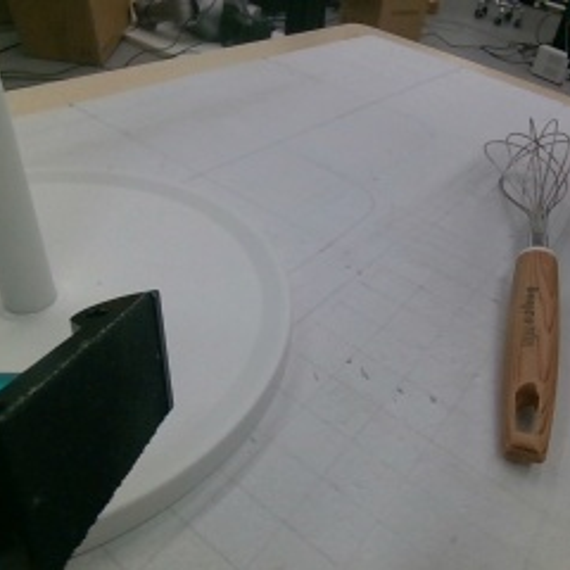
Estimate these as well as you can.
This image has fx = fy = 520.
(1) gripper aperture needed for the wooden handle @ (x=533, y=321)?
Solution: I'd say 2.1 centimeters.
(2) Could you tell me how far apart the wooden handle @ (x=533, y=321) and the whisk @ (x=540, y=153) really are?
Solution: roughly 26.6 centimeters
